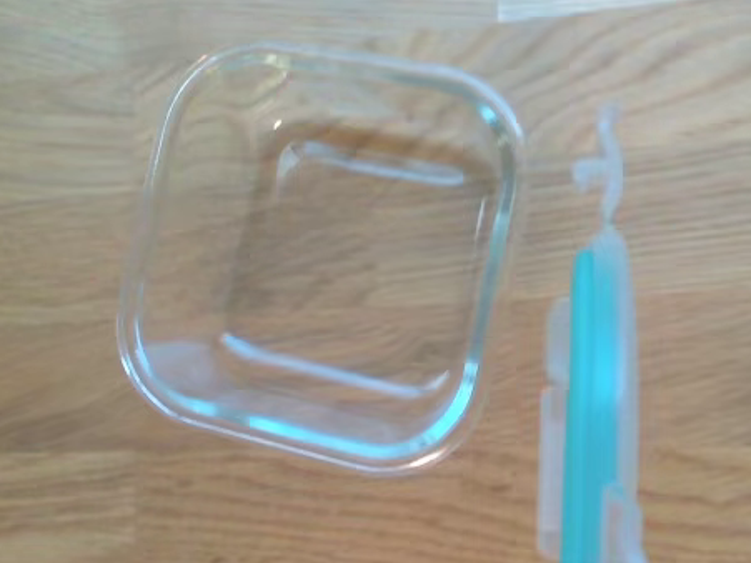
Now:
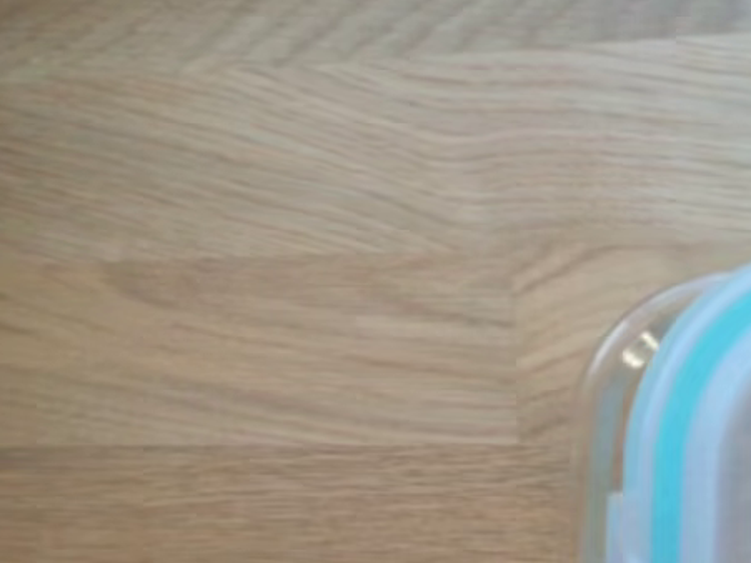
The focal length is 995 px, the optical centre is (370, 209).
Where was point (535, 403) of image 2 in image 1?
[143, 163]
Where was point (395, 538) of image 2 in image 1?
[59, 256]
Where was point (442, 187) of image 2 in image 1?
[95, 32]
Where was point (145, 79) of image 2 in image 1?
out of view
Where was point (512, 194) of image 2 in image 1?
[134, 33]
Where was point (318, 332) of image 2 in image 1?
[21, 128]
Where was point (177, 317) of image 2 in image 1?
out of view
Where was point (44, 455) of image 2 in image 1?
out of view
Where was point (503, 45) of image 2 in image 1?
out of view
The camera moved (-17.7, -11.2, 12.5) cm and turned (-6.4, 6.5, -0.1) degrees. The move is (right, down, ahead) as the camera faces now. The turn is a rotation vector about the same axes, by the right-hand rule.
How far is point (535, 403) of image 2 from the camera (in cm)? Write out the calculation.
Match in image 1: (143, 163)
Lens distortion: small
Corrected for the turn = (143, 163) rotated by (6.4, -6.5, 0.1) degrees = (17, 46)
Disparity in x = 17 - 535 = -518 px
Pixels from centre = 17 - 370 = -353 px
Depth = (focal length · move right - pixels from centre · move ahead) / disparity = (995 · (-17.7) - (-353) · 12.5) / (-518) = (-17611.5 - (-4412.5)) / (-518) = -13199 / (-518) = 25.5 cm
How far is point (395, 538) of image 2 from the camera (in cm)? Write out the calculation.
Match in image 1: (59, 256)
Lens distortion: small
Corrected for the turn = (59, 256) rotated by (6.4, -6.5, 0.1) degrees = (-71, 144)
Disparity in x = -71 - 395 = -466 px
Pixels from centre = -71 - 370 = -441 px
Depth = (focal length · move right - pixels from centre · move ahead) / disparity = (995 · (-17.7) - (-441) · 12.5) / (-466) = (-17611.5 - (-5512.5)) / (-466) = -12099 / (-466) = 26.0 cm
